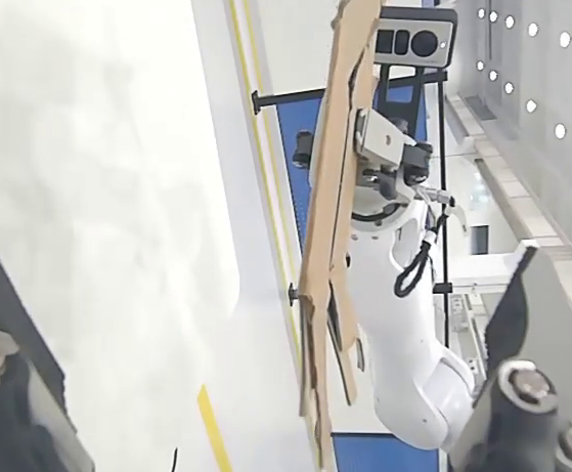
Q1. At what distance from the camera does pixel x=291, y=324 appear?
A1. I'd say 148.0 inches.

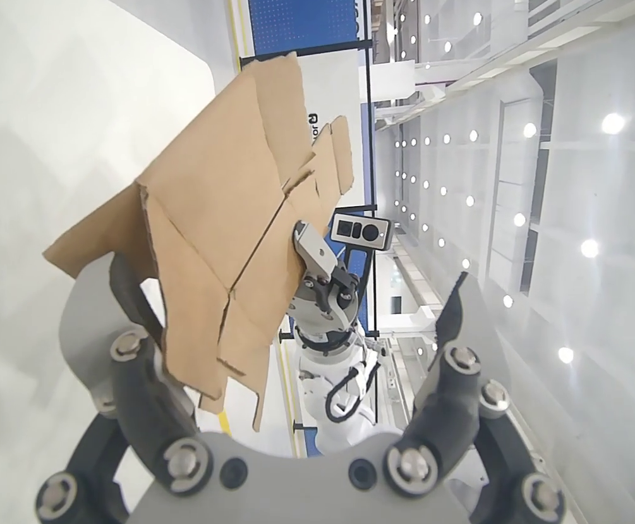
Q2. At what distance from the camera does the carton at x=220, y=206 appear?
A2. I'd say 5.1 inches.

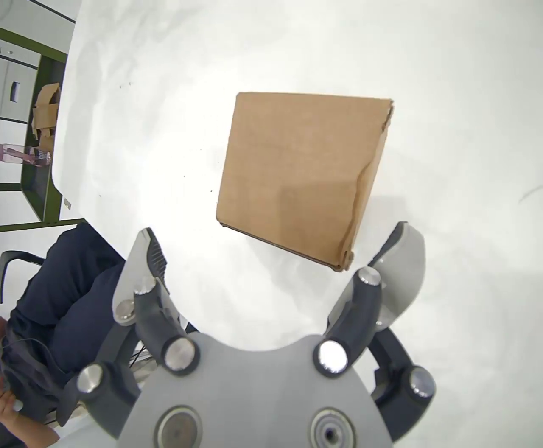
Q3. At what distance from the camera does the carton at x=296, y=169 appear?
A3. I'd say 4.2 inches.

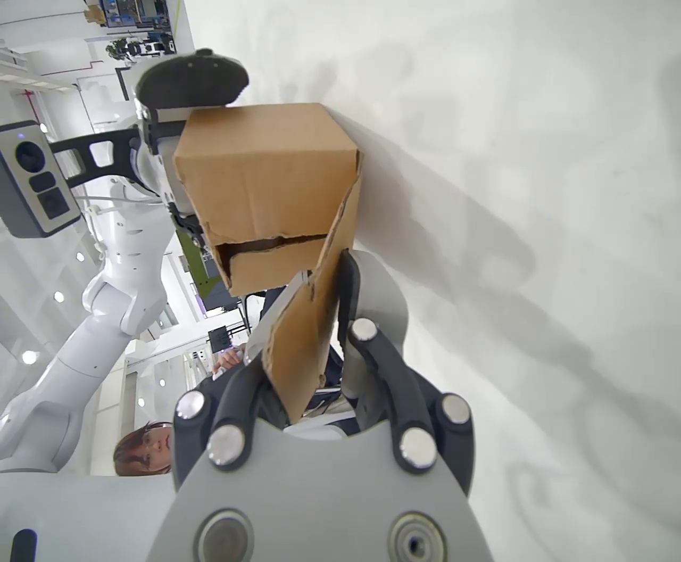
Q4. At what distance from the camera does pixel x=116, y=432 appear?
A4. I'd say 163.2 inches.

